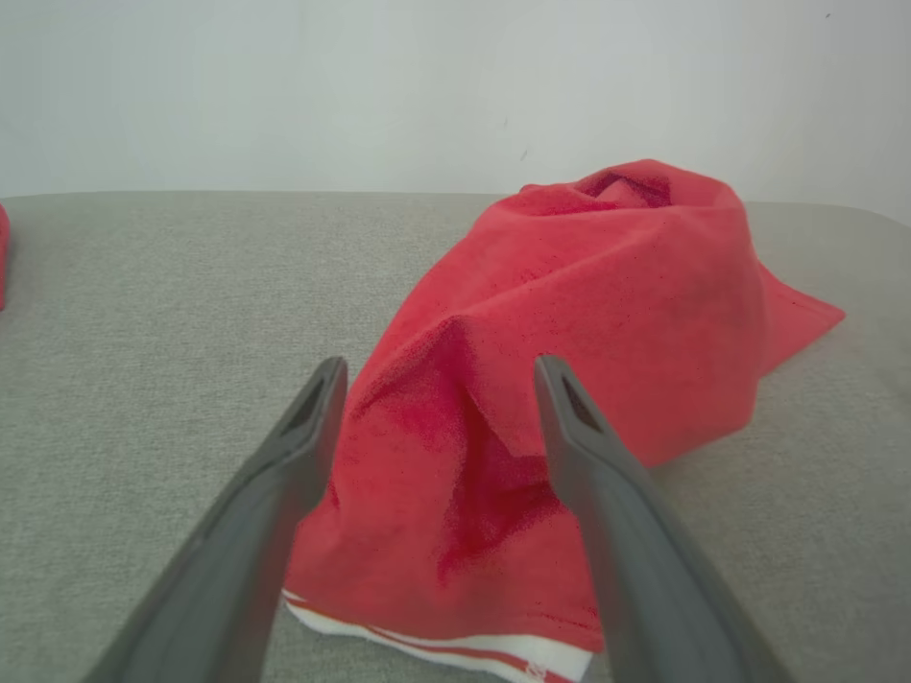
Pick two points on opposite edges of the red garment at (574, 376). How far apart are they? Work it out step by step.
Actual size: about 21.5 cm
Opposite edges: (381, 641), (717, 181)
Size in the image = sqrt((717 - 381)^2 + (641 - 181)^2) = 570 px
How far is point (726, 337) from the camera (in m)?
0.160
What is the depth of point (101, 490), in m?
0.172
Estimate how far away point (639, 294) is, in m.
0.146
